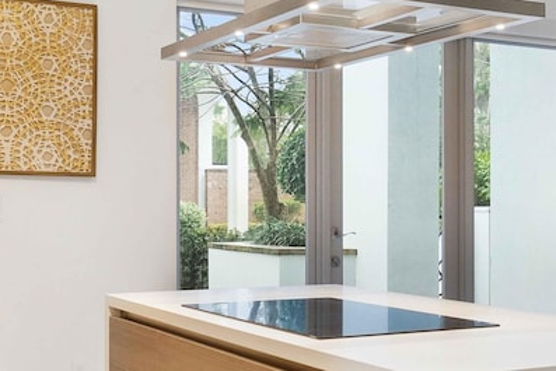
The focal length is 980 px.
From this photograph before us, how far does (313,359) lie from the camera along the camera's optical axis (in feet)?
6.76

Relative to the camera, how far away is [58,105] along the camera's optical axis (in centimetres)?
440

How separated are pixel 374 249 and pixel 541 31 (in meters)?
1.54

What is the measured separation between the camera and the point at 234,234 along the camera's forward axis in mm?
4764

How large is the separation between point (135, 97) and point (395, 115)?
4.47 feet

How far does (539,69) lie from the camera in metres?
5.55

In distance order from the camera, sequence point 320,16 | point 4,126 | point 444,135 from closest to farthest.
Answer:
point 320,16
point 4,126
point 444,135

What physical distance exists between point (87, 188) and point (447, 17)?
7.35 ft

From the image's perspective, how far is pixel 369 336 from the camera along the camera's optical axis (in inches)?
88.0

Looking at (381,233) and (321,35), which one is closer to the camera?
(321,35)

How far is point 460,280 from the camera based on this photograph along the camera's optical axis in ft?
17.0

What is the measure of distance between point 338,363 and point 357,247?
119 inches

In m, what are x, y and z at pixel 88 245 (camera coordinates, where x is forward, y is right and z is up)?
(4.45, -0.84, -0.27)

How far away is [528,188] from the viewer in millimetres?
5497

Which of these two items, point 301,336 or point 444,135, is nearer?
point 301,336

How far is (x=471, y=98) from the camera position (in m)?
5.21

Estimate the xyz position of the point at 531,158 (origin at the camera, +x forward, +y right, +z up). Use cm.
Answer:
(550, 144, 15)

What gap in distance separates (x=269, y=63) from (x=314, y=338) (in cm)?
137

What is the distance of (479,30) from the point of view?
8.72 ft

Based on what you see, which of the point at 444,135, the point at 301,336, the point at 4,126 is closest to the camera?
the point at 301,336

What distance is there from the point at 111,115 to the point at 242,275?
993 mm

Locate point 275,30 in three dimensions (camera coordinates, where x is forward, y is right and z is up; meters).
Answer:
(2.85, -0.01, 0.45)
